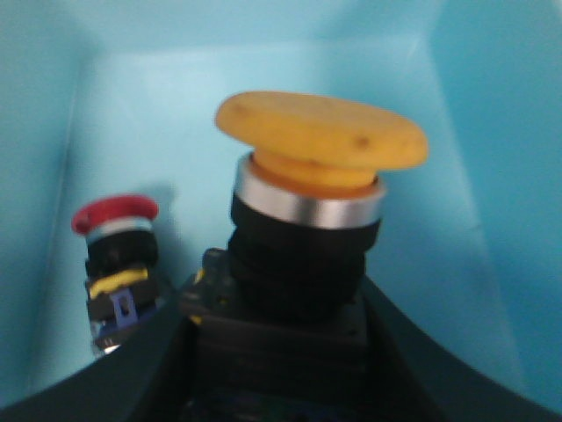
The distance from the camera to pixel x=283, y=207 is 7.7 centimeters.
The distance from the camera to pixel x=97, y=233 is 19.5 centimeters.
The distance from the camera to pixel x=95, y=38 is 26.2 centimeters.
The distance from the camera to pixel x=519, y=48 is 18.6 centimeters.
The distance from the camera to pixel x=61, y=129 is 24.3 centimeters.
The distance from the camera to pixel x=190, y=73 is 27.0 centimeters.
